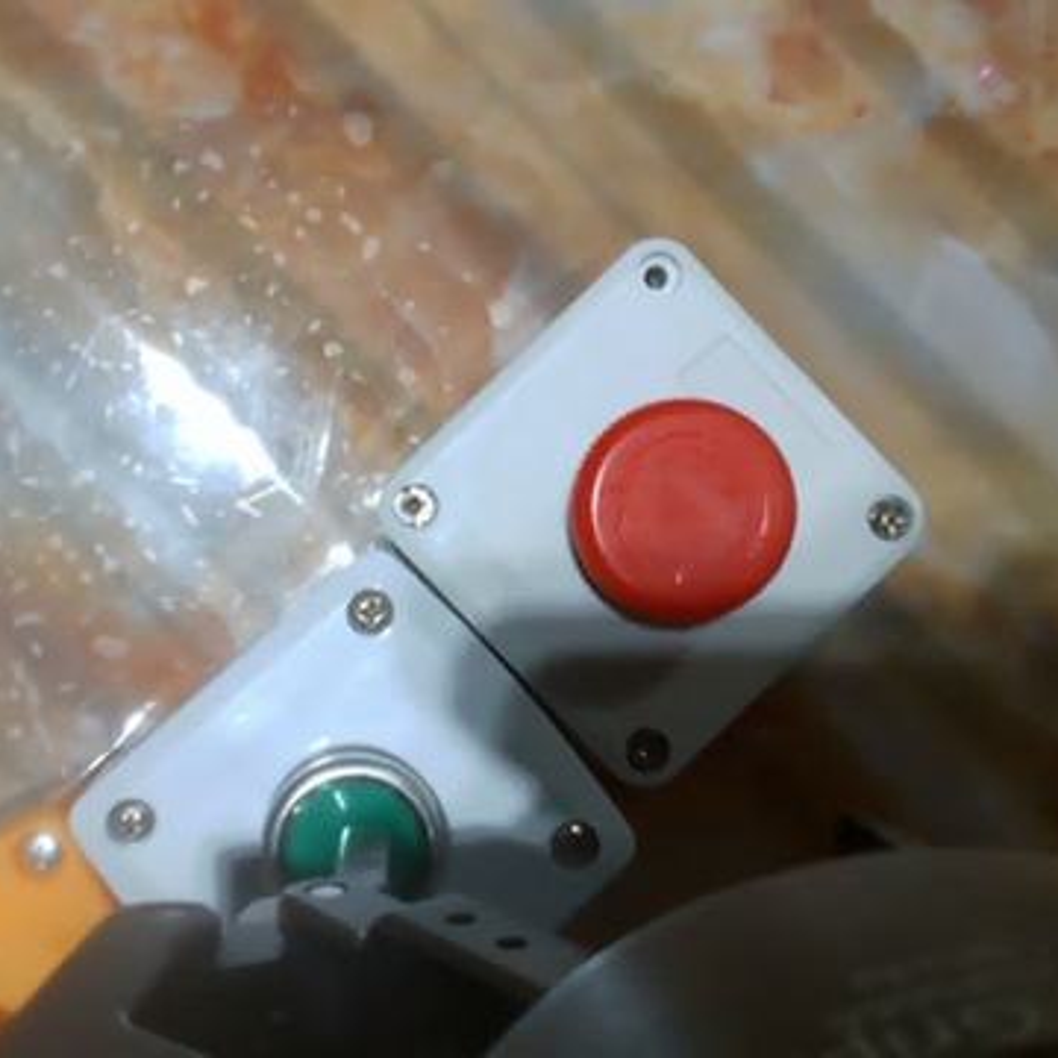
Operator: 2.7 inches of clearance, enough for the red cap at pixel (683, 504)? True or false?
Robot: True.
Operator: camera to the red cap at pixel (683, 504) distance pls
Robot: ~8 inches.
